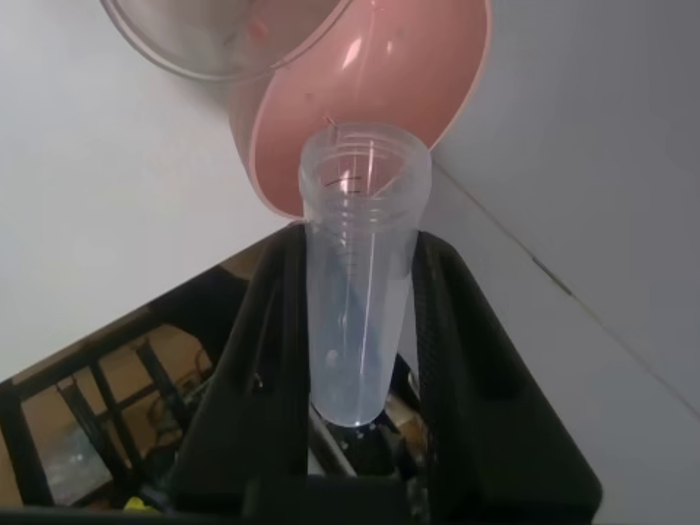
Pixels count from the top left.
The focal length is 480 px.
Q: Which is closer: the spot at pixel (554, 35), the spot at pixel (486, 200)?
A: the spot at pixel (554, 35)
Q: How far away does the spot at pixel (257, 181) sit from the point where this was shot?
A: ~22.1cm
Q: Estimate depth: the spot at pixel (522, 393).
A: ~8.1cm
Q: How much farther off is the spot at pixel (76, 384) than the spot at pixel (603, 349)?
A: ~32.7cm
